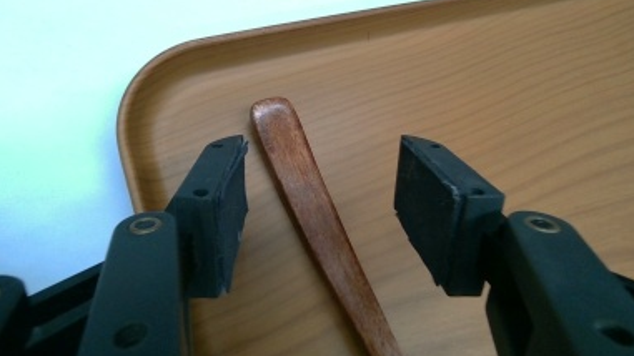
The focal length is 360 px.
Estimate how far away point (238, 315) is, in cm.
10.5
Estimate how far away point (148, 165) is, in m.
0.11
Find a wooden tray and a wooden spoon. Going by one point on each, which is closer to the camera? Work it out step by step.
Wooden tray: at (501, 72), depth: about 16.7 cm
Wooden spoon: at (275, 117), depth: about 12.5 cm
Depths: 12.5 < 16.7
Closer to the camera: wooden spoon
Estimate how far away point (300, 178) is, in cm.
12.1
